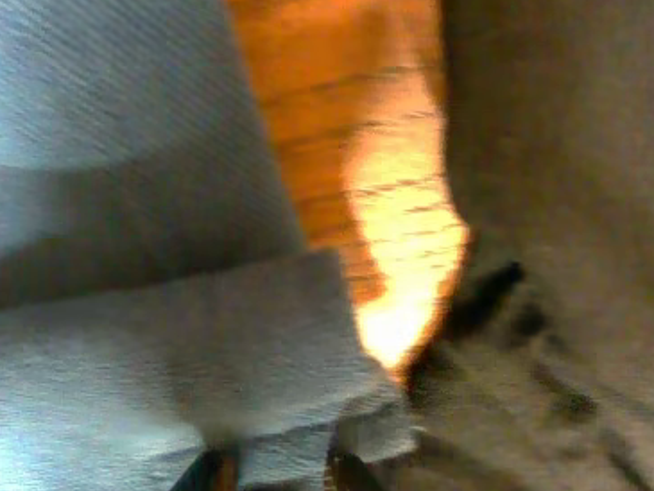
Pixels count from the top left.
From the jaws, how far left or right is the cloth at pixel x=27, y=307? Measure in cm. Tell me briefly.
Estimate: 3.8 cm to the left.
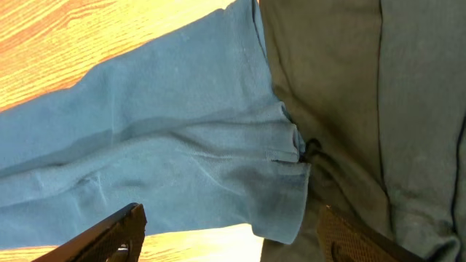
From the jaws, how far left or right is the cloth at pixel x=169, y=135? Measure in cm. Tell me briefly.
Estimate: 6.3 cm to the left.
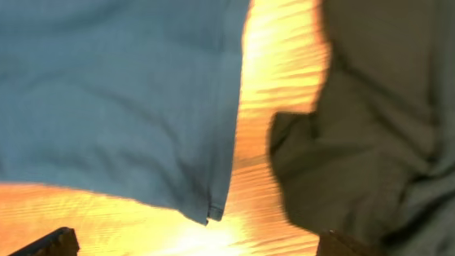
From the jaws, how far left or right is the navy garment at pixel x=89, y=85? Measure in cm. Tell me briefly.
Estimate: 11.1 cm to the left.
